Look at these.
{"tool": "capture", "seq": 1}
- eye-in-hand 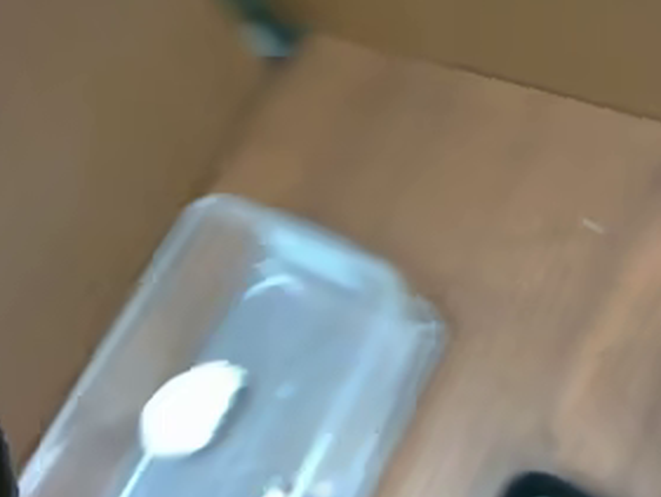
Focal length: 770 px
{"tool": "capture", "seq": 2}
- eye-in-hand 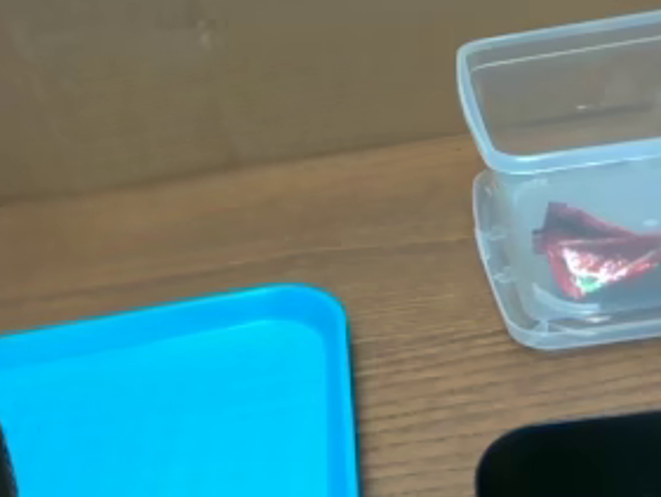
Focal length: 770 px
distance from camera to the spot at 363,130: 24.7in
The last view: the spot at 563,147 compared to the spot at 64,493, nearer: the spot at 64,493
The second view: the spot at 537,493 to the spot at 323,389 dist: 5.1in
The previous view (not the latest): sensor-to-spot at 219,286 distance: 24.6in
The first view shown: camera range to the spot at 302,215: 26.2in
